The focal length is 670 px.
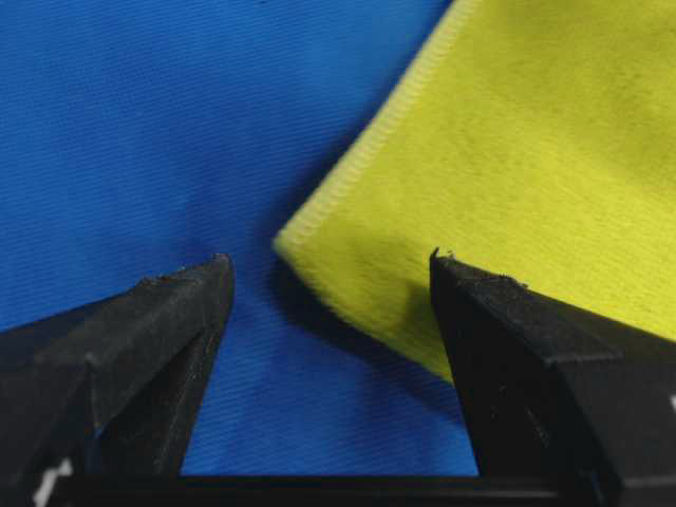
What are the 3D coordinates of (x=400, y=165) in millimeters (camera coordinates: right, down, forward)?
(19, -21, 170)

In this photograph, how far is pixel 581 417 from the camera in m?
0.088

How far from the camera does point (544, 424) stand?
97 millimetres

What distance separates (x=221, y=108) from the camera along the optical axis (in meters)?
0.175

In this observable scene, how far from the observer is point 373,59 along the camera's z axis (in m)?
0.182

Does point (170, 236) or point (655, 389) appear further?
point (170, 236)

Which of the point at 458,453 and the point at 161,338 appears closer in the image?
the point at 161,338

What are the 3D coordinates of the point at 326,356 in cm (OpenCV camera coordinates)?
(0.0, 2.5, 15.8)

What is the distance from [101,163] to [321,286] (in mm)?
65

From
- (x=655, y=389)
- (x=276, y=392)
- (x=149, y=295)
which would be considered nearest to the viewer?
(x=655, y=389)

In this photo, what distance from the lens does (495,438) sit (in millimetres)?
125

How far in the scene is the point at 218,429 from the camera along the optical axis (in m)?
0.151

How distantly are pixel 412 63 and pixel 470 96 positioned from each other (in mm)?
18

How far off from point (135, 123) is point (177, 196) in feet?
0.079

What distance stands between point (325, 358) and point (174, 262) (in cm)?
4.3

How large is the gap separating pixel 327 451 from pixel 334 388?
0.014 meters

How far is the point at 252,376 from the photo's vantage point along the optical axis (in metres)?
0.155

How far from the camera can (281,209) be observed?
0.168 meters

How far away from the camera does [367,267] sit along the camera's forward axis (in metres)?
0.159

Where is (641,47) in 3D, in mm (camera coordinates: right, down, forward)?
(87, -55, 183)

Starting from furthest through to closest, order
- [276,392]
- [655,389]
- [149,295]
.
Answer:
[276,392] → [149,295] → [655,389]

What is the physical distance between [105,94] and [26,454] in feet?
0.384
